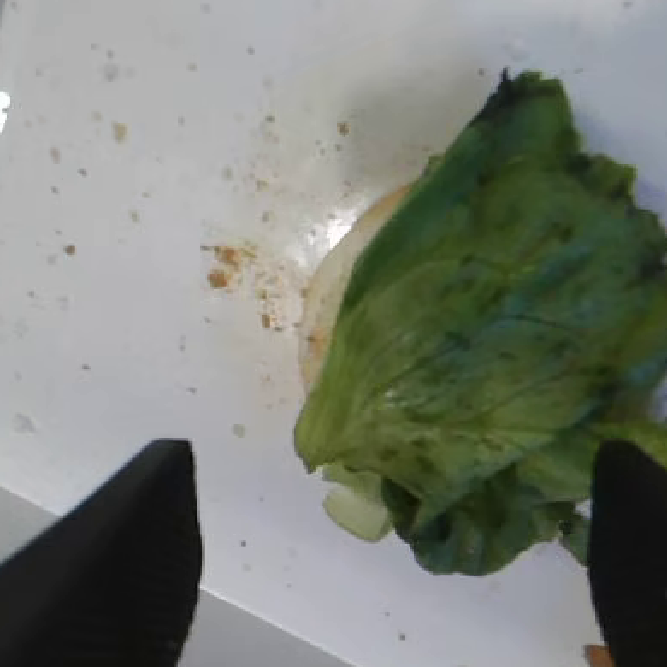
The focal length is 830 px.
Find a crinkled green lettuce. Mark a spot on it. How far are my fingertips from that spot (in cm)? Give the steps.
Where the fingertips would meet: pixel (395, 506), depth ≈ 11.9 cm
Crinkled green lettuce: pixel (519, 310), depth ≈ 16.4 cm
Forward = object depth - fingertip depth = 16.4 - 11.9 = 4.5 cm
Right of the fingertips ≈ 2.4 cm
Down from the fingertips ≈ -2.6 cm
Total distance = √(forward² + right² + down²) = √(4.5² + 2.4² + (-2.6)²) = 5.7 cm
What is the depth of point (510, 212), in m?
0.162
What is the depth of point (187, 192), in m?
0.208
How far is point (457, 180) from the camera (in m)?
0.162
